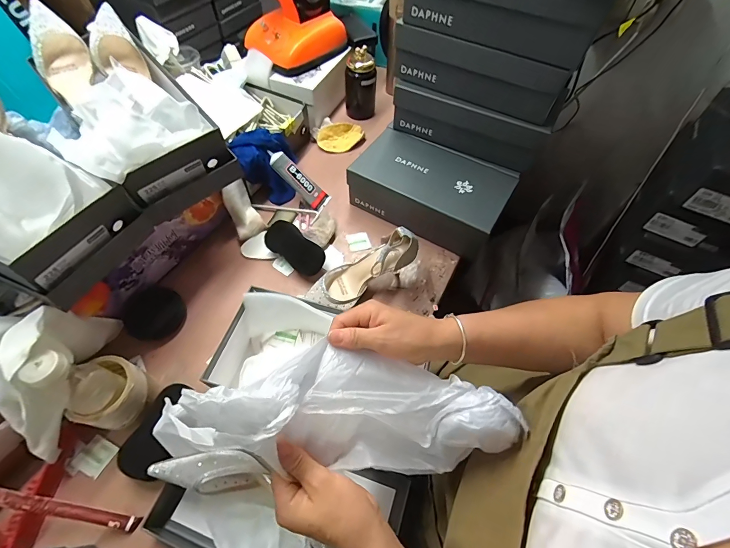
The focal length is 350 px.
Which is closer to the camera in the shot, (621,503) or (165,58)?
(621,503)

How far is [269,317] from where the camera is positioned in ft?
1.82

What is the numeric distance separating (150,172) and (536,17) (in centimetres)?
59.0

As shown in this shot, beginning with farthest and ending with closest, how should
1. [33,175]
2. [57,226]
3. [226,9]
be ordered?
[226,9], [57,226], [33,175]

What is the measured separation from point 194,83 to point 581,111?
0.97m

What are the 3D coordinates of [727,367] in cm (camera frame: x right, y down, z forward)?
(21.1, 5.5, 20.2)

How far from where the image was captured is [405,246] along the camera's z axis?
572 mm

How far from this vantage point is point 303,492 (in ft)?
1.02

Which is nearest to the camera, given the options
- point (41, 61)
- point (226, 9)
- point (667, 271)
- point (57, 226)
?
point (57, 226)

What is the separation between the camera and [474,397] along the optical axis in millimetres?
353

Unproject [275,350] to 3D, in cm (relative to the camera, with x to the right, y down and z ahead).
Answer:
(-14.8, 12.7, 57.7)

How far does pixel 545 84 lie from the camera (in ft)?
1.80

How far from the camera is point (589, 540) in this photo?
21.2 centimetres

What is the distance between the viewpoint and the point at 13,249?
15.60 inches

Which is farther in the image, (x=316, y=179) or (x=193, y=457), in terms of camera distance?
(x=316, y=179)

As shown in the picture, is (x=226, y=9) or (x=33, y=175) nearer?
(x=33, y=175)

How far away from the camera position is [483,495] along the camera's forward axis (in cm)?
34.6

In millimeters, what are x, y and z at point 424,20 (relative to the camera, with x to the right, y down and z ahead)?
(99, -416, 571)

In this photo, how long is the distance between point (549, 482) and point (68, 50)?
2.713 ft

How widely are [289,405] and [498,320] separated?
0.24 meters

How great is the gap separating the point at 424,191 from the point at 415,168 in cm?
6.7

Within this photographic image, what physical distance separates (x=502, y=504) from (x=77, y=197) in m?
0.55

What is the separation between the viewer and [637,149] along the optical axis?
0.96 m
